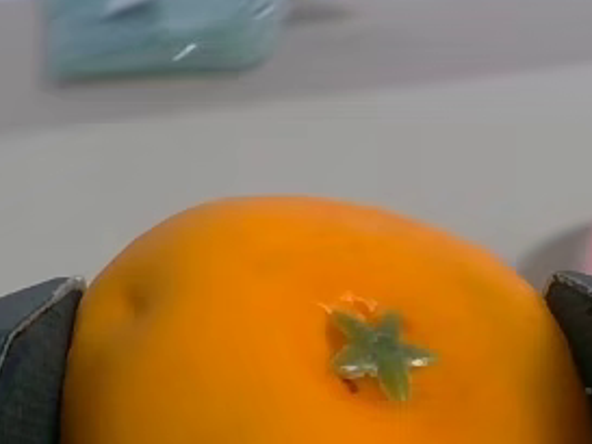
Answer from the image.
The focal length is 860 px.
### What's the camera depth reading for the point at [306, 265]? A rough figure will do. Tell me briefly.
4 inches.

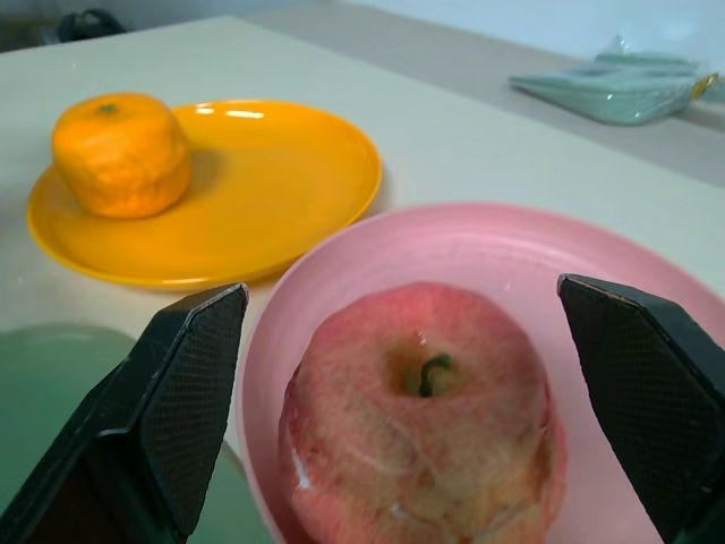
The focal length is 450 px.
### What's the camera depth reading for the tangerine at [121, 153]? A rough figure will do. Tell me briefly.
9 inches.

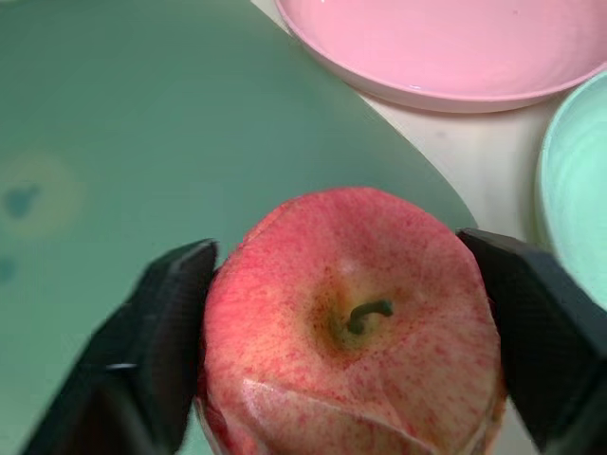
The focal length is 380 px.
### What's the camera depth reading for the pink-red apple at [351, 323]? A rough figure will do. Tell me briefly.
3 inches.

